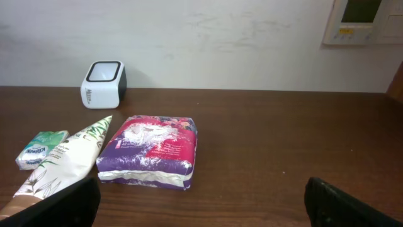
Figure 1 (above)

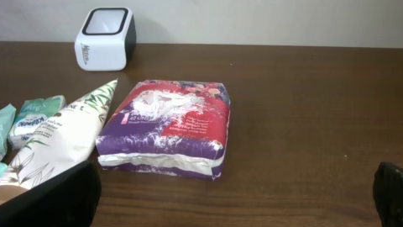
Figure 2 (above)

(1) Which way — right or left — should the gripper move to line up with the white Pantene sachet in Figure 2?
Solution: left
